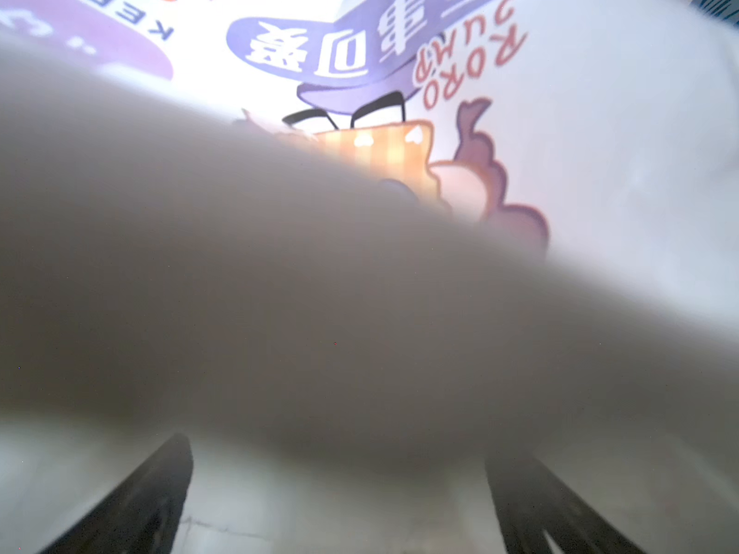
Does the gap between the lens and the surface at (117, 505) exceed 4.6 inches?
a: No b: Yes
a
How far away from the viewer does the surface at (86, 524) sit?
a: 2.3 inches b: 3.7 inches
a
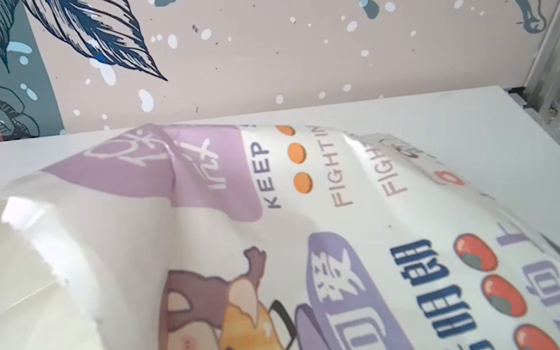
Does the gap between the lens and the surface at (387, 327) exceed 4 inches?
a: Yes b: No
a
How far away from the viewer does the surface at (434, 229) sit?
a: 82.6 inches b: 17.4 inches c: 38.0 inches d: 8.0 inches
d
